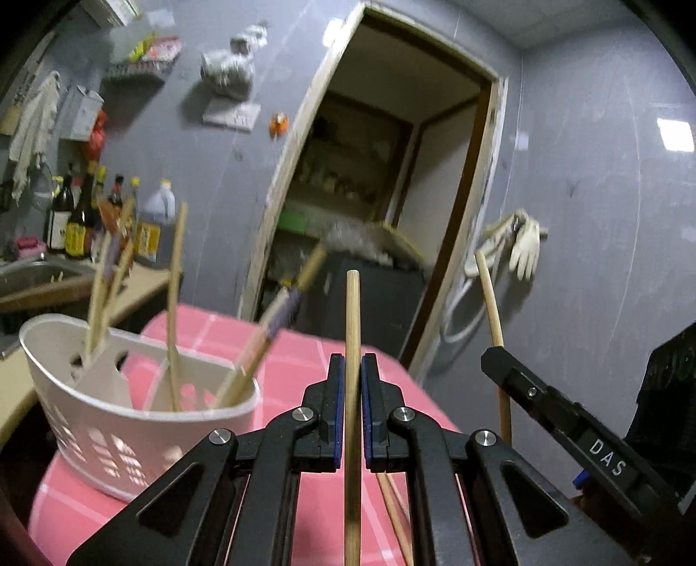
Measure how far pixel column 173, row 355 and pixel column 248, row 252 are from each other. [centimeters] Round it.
66 cm.
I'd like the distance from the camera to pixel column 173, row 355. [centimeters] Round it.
15 cm.
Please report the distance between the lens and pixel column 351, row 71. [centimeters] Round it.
146 cm.
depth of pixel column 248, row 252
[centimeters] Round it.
76 cm.
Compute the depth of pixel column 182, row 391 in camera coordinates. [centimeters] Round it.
16 cm.
